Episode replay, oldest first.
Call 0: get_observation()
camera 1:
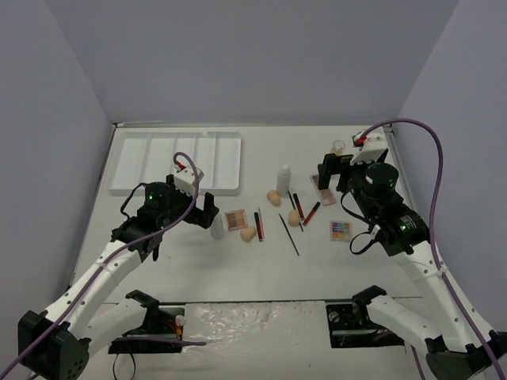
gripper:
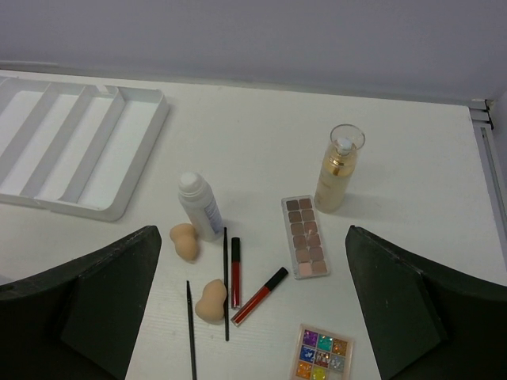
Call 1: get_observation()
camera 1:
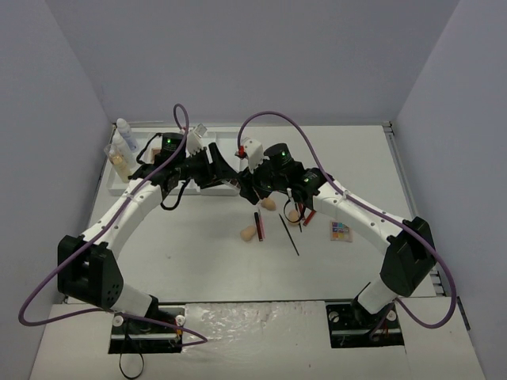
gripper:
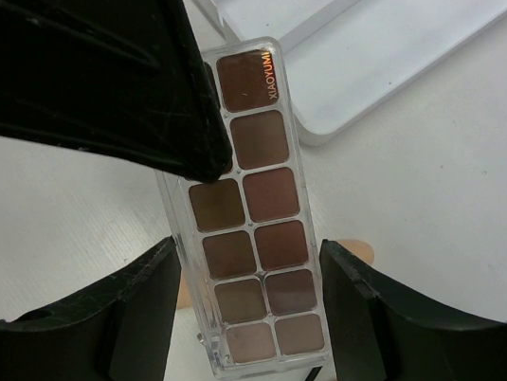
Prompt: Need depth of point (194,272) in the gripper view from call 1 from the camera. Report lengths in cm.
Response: Roughly 14.3 centimetres.

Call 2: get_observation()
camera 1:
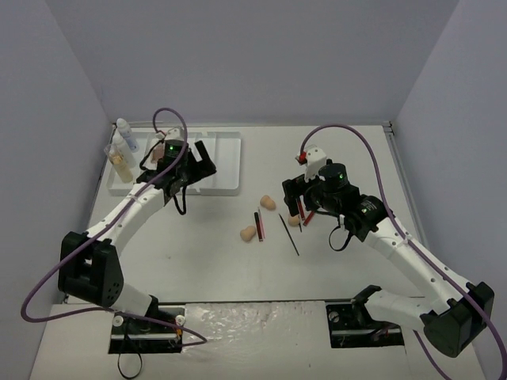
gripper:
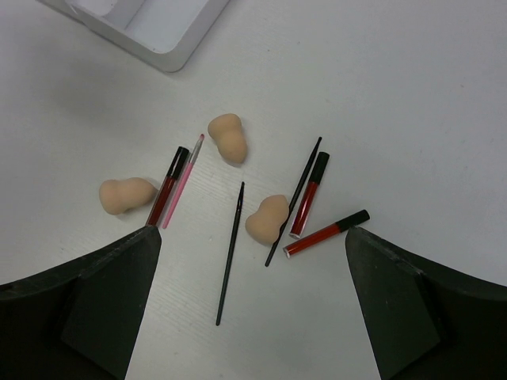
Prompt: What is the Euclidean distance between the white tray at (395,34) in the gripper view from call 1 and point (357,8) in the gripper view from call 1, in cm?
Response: Roughly 4.3 centimetres.

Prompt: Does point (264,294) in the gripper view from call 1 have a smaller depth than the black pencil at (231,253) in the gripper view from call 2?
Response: Yes.

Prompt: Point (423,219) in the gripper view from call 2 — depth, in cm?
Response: Roughly 35.4 centimetres.

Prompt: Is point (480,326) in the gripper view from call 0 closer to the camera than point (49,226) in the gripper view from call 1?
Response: Yes.

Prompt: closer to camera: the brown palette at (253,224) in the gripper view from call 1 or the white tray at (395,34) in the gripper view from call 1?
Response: The brown palette.

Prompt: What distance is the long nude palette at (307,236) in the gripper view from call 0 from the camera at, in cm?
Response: Roughly 47.5 centimetres.

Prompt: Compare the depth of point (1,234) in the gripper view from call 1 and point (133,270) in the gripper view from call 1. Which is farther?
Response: Point (1,234) in the gripper view from call 1.

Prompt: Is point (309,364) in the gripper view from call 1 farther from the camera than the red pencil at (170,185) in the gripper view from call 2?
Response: No.

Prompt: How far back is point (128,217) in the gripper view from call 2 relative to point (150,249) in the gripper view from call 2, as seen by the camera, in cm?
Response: Roughly 21.7 centimetres.

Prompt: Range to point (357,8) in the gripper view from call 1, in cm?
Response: Roughly 35.1 centimetres.

